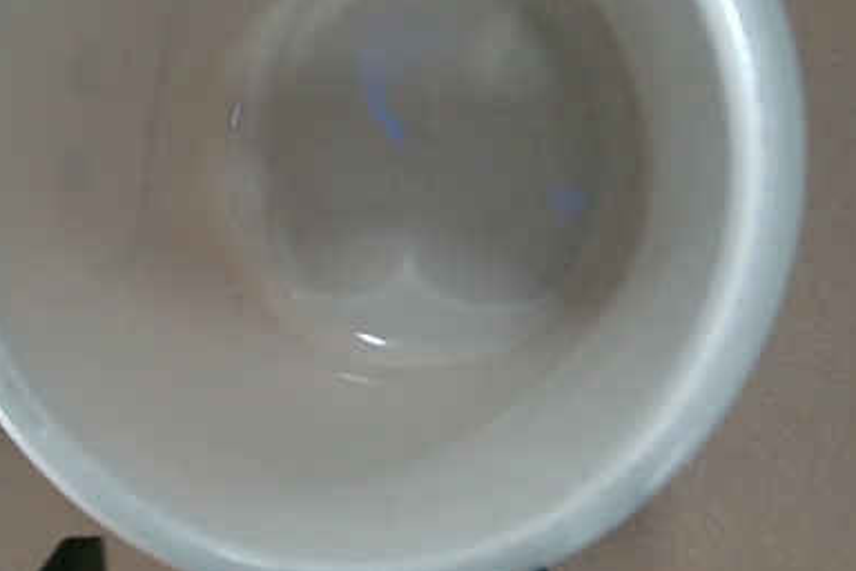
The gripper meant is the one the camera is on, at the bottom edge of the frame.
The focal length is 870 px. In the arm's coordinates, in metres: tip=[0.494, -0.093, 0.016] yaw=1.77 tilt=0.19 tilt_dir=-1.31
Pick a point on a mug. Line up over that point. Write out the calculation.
Mug: pixel (353, 137)
Going straight down, the gripper lands at: (324, 512)
Gap right in the image: about 0.008 m
Gap up in the image: about 0.080 m
Image right, in the arm's axes = (cos(yaw), sin(yaw)) = (cos(1.77), sin(1.77)) = (-0.198, 0.980)
Image up, in the arm's axes = (-sin(yaw), cos(yaw)) = (-0.980, -0.198)
Move = gap right * image right + gap up * image up = 0.008 * (-0.198, 0.980) + 0.080 * (-0.980, -0.198) = (-0.080, -0.008) m
Target = tip + move = (0.494, -0.093) + (-0.080, -0.008) = (0.414, -0.101) m
Length of the move = sqrt((-0.080)^2 + (-0.008)^2) = 0.080 m
Lined up already (within 0.02 m)? 0.080 >= 0.02, so no
